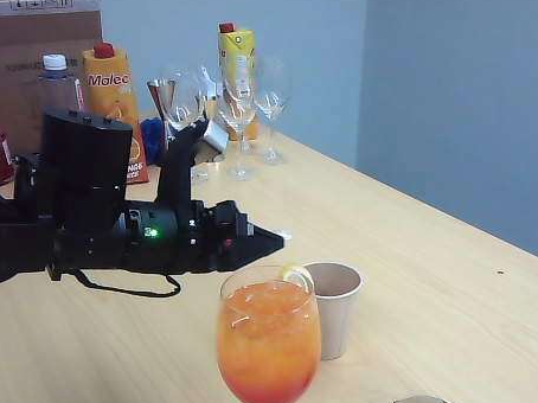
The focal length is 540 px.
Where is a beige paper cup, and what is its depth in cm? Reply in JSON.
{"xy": [338, 281], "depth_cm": 61.3}
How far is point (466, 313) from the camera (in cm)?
69.1
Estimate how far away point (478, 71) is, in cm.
182.4
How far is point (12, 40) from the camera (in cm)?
96.3
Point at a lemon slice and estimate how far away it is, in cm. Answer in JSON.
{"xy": [287, 275], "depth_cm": 39.8}
